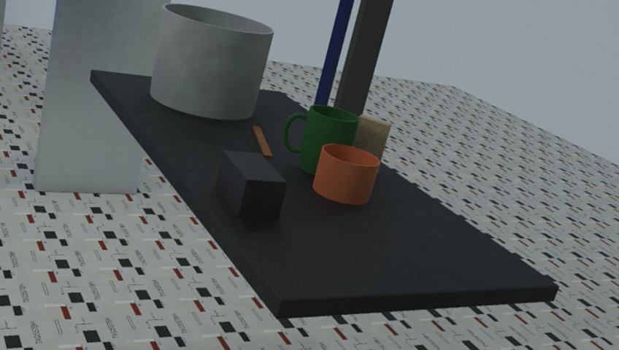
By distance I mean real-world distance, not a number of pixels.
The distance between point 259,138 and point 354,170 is 31.6 centimetres.
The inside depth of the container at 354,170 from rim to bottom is 6.7 centimetres.
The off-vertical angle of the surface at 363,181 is 1°.
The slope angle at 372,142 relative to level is 90°.
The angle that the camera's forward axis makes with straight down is 72°.
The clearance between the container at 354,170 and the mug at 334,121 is 0.8 centimetres.
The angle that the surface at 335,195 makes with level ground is 89°.
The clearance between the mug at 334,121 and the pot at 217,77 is 22.1 centimetres.
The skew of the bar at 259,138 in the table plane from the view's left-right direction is 79°.
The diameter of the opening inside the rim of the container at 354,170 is 10.1 centimetres.
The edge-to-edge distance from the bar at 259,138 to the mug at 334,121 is 3.2 centimetres.
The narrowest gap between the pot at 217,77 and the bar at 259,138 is 4.7 centimetres.
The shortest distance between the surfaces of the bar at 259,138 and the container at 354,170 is 11.9 centimetres.
